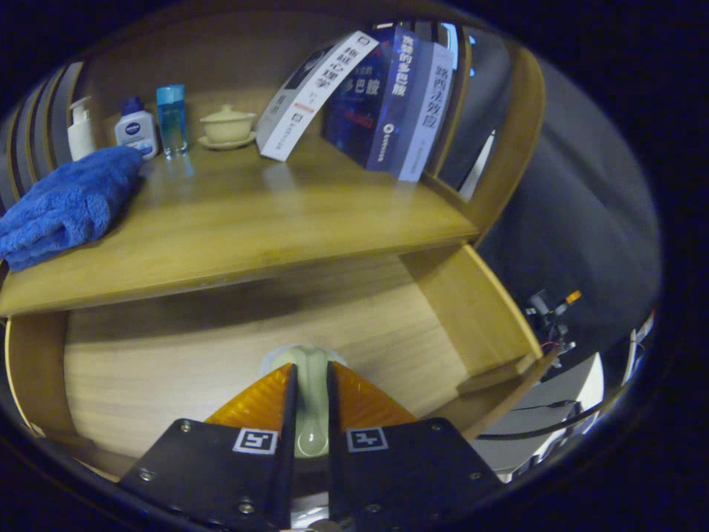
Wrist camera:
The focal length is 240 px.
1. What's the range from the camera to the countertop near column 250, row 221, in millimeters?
about 175 mm
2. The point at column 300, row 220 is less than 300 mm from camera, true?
yep
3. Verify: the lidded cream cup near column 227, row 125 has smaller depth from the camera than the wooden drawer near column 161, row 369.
nope
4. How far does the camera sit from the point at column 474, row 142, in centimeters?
about 70.9 cm
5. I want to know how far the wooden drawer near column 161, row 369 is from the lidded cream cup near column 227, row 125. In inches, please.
about 13.8 in
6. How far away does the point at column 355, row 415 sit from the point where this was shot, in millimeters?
about 83 mm
